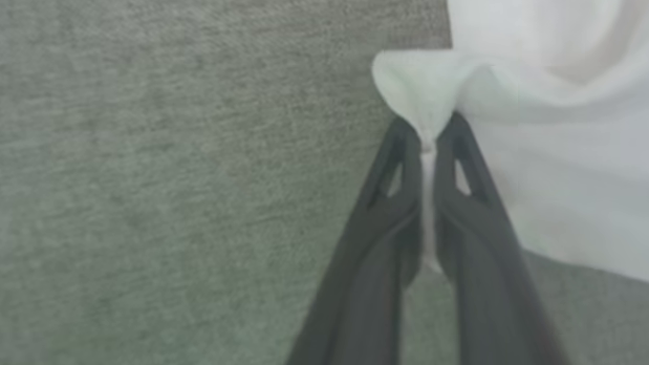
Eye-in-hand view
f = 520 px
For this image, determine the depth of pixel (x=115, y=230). Approximately 4.6 inches
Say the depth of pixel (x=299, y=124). Approximately 4.3 inches
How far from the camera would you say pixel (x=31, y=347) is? Approximately 4.9 inches
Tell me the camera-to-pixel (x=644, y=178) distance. Approximately 4.1 inches
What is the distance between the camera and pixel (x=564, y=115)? Approximately 4.0 inches
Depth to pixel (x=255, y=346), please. Approximately 4.8 inches
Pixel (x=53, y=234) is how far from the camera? Approximately 4.6 inches
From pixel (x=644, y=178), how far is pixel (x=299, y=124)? Approximately 3.0 inches
